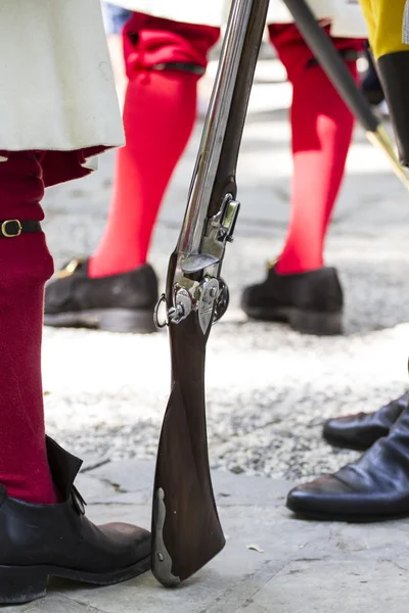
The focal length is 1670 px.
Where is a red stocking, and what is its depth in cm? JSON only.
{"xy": [150, 134], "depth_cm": 284.9}
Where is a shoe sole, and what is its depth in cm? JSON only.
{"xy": [105, 320], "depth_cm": 292.5}
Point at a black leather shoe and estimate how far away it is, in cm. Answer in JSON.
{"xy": [102, 299], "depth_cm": 292.8}
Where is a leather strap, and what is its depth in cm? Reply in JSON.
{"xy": [180, 67], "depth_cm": 281.8}
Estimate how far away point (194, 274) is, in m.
1.931
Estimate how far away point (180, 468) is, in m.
1.944
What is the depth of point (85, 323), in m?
2.962
